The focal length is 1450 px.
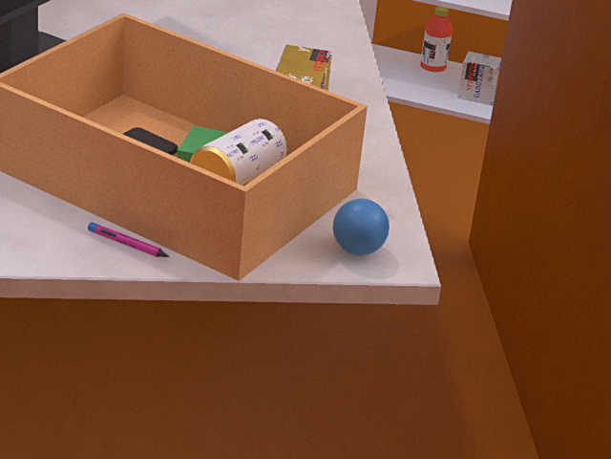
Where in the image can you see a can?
(243, 152)

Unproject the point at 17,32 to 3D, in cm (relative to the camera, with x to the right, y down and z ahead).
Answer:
(-38.8, -26.6, 195.8)

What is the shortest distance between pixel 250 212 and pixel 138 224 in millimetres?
161

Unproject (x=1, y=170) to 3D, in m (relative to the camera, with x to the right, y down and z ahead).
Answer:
(-0.376, -0.073, 1.797)

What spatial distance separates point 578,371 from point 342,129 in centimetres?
69.2

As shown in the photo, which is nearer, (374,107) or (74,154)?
(74,154)

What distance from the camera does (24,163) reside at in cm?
176.8

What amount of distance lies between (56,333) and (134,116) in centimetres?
74.7

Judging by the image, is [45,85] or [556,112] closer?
[45,85]

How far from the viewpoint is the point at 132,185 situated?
5.510ft

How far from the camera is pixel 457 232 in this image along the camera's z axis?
296.3 centimetres

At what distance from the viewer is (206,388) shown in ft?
8.14

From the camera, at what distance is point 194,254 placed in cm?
167.1

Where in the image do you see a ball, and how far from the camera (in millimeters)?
(361,227), 1672 millimeters

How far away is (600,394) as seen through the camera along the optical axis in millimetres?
2106

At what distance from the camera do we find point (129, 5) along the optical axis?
7.318 ft

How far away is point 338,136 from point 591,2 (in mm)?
645

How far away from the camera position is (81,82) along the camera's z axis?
74.56 inches
